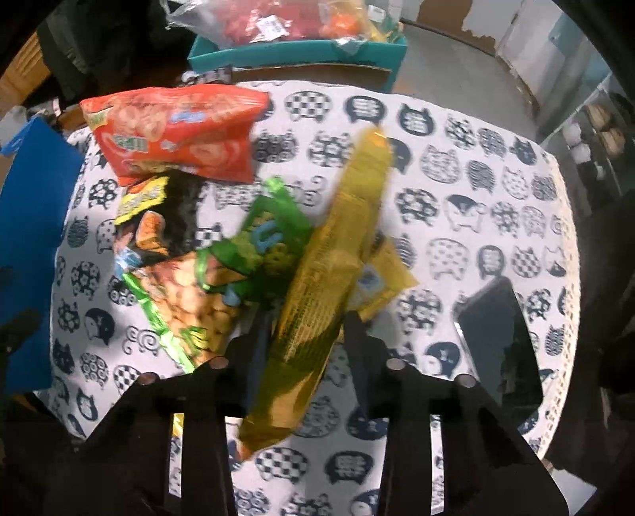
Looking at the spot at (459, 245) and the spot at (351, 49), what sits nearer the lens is the spot at (459, 245).
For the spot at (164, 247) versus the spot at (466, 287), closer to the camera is the spot at (164, 247).
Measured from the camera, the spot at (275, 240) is 14.5 centimetres away.
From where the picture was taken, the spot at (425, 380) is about 6.8 centimetres away.
